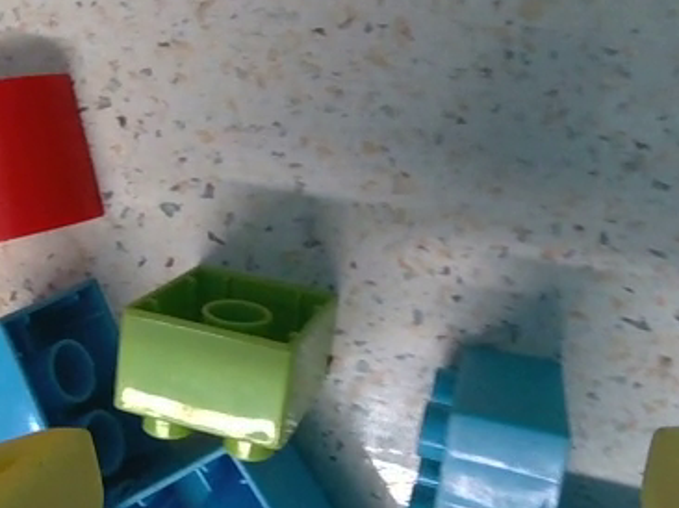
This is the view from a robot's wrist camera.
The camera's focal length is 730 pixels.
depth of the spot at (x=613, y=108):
13 cm
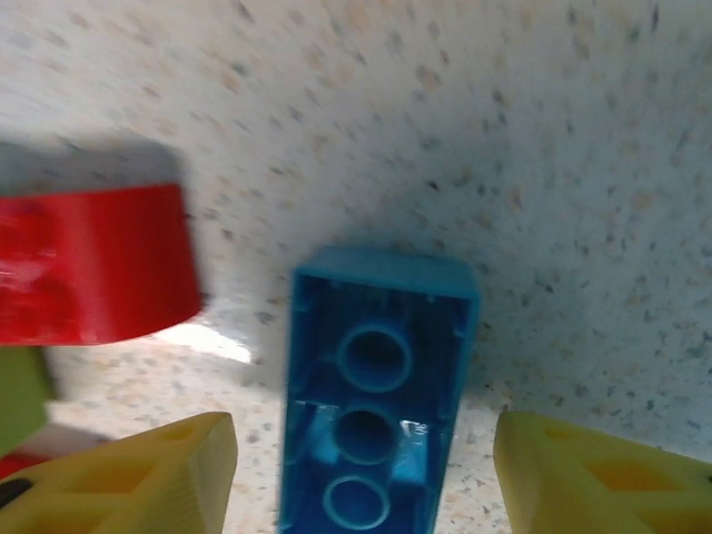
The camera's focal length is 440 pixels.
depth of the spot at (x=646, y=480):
7 cm
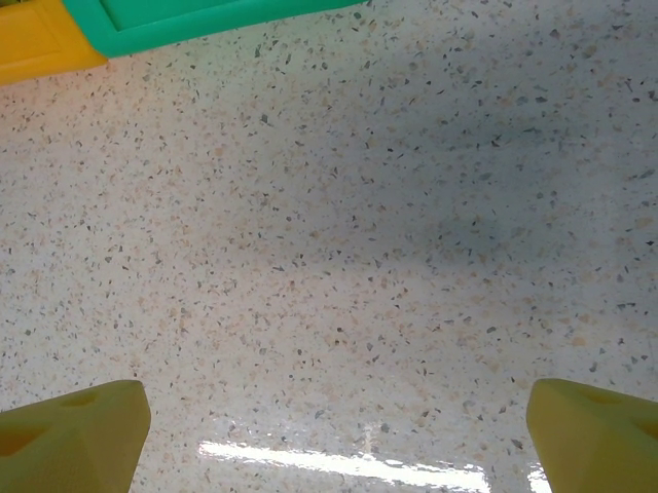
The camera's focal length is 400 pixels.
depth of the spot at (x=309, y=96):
18 cm
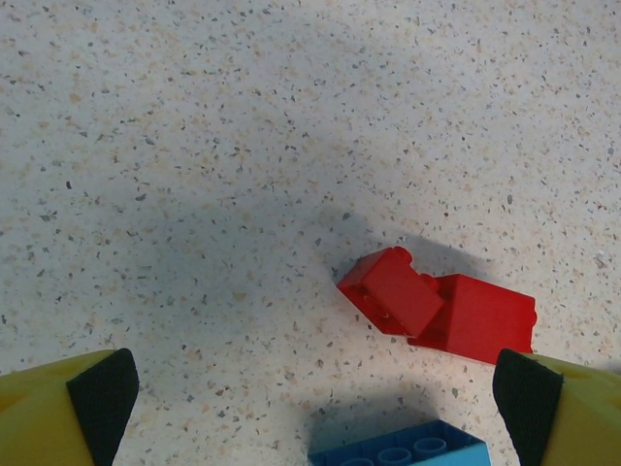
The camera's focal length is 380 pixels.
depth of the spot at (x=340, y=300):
17 cm
